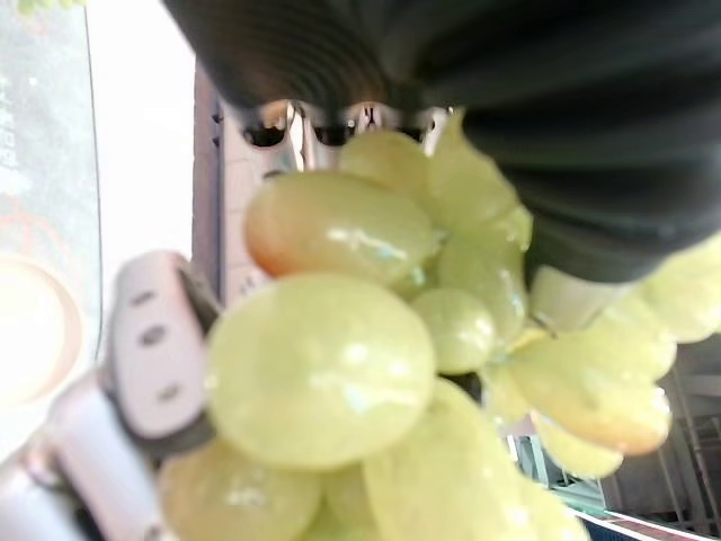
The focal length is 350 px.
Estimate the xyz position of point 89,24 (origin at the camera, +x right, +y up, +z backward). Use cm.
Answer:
(-49.5, 47.9, -62.5)

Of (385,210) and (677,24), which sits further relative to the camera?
(385,210)

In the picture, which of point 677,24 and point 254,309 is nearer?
point 677,24

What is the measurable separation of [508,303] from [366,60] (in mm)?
62

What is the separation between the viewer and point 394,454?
72mm

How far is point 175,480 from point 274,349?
32 mm

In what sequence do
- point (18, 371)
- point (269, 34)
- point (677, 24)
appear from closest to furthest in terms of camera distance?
point (677, 24)
point (269, 34)
point (18, 371)

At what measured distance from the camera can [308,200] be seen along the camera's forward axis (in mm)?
70

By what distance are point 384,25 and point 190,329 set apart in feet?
0.216

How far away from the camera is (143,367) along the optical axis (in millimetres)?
72

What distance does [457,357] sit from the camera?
0.263 feet

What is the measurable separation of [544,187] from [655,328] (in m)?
0.060

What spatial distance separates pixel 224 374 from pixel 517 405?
7.5cm

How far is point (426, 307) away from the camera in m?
0.080

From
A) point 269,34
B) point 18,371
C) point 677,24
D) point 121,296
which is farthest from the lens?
point 18,371

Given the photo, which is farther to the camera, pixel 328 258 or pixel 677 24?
pixel 328 258

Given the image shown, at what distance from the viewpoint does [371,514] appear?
7.4 cm

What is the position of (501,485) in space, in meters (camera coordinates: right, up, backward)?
(0.023, -0.034, -0.062)

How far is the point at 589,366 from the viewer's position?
3.34 inches

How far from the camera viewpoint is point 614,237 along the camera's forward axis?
6.3cm

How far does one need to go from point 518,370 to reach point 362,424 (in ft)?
0.166

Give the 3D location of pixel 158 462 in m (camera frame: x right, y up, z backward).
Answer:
(-0.040, -0.033, -0.069)

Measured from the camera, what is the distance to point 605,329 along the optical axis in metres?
0.090
